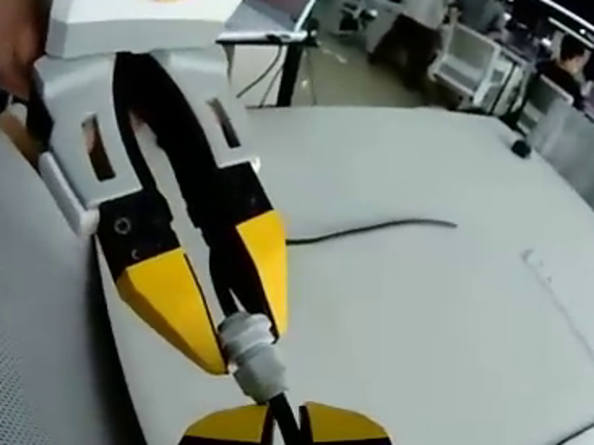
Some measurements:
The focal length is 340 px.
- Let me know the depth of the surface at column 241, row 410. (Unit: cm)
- About 9.3 centimetres
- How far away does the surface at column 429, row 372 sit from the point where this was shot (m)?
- About 0.301 metres
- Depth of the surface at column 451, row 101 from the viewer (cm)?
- About 272.6 centimetres
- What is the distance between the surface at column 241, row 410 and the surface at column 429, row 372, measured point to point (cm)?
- About 27.3 centimetres
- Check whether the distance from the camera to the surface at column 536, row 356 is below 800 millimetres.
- Yes
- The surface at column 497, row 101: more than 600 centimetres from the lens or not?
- No
